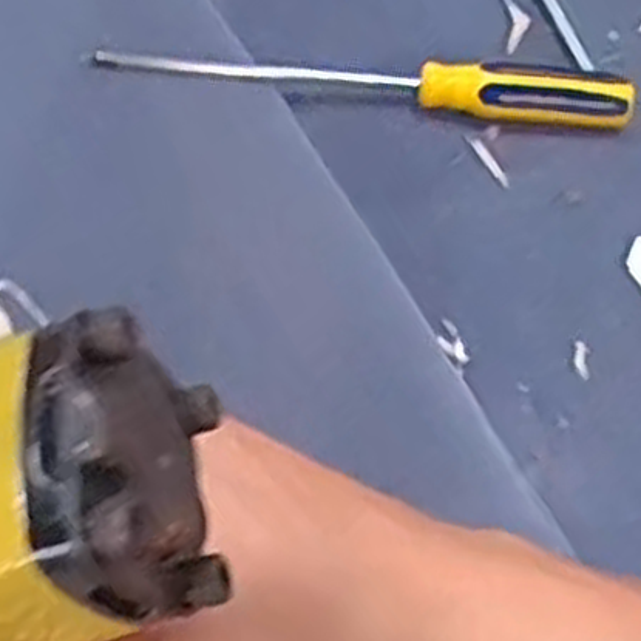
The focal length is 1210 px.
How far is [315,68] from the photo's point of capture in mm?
674

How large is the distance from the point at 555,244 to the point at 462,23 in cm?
13.5

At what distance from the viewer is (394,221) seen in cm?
65.5

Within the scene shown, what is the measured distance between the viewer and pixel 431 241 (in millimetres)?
655

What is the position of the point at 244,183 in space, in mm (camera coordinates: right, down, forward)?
(-41, -74, 655)

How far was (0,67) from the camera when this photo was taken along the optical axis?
664 mm

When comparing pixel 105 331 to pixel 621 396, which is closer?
pixel 105 331

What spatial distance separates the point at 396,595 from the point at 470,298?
1.383 ft

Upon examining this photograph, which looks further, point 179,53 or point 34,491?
point 179,53

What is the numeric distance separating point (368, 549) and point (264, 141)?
0.44 m

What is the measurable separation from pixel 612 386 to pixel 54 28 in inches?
14.16

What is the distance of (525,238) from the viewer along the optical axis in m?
0.66

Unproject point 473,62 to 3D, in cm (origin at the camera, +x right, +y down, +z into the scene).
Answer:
(8.3, -14.0, 66.5)

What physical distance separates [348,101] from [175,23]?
0.11 m

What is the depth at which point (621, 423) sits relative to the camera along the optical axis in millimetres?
635

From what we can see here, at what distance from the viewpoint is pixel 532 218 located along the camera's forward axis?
2.181ft

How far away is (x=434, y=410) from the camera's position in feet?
2.08

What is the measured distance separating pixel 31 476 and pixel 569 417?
1.623 feet

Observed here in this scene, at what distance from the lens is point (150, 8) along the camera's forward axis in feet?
2.25

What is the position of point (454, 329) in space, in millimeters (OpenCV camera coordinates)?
(71, 5, 646)
